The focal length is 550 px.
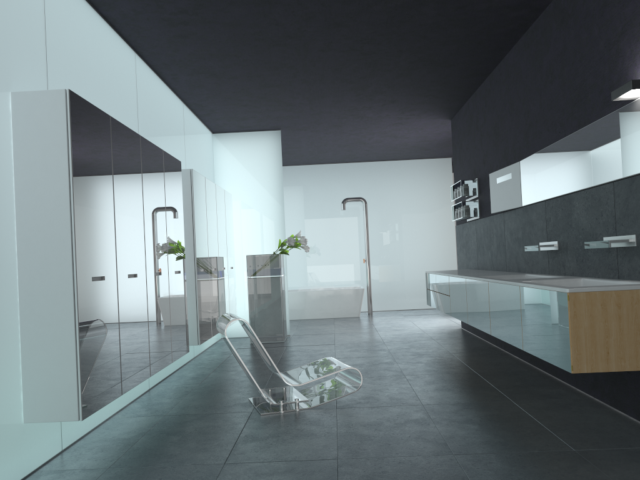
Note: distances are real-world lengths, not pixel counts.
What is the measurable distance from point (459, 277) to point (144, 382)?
151 inches

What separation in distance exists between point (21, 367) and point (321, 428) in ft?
7.32

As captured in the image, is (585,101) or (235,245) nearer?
(585,101)

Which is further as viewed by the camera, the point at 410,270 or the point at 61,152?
the point at 410,270

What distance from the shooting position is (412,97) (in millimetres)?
8520

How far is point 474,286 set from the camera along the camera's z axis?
6039 mm

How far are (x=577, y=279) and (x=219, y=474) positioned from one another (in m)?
3.38

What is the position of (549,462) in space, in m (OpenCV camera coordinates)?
(1.46, 1.33, 3.51)

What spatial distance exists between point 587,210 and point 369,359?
3.54 meters

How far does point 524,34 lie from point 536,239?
2.31 metres

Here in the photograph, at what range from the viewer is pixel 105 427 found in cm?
475

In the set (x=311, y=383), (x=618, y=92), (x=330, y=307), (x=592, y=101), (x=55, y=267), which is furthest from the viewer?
(x=330, y=307)

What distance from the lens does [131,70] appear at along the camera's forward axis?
6077mm

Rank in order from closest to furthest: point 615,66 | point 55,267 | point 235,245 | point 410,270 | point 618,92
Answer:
point 55,267
point 618,92
point 615,66
point 235,245
point 410,270

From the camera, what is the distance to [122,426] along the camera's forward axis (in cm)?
476

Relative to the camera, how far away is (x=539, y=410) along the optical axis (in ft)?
15.2

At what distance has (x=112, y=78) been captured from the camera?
217 inches

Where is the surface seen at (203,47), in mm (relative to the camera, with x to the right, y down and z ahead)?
(-1305, -2288, 6206)

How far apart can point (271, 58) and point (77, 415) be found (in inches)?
182

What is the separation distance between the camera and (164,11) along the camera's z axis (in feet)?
17.3

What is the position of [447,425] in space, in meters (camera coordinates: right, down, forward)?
(1.01, 1.37, 4.36)

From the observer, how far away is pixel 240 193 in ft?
33.4

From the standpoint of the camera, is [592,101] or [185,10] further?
[185,10]
